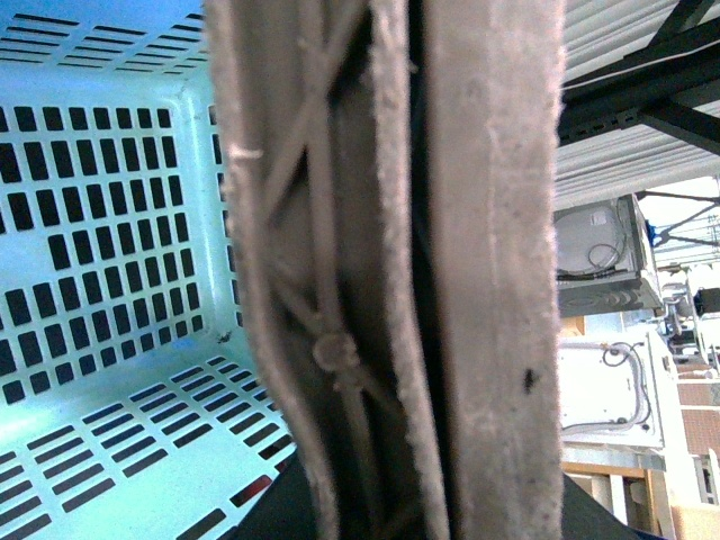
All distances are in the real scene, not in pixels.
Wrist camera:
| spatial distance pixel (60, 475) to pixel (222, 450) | 3.4 inches. |
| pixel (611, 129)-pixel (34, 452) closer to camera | Pixel (34, 452). |
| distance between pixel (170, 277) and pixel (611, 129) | 27.0 inches. |
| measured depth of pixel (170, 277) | 12.7 inches. |
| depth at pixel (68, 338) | 11.0 inches. |
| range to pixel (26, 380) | 10.7 inches. |
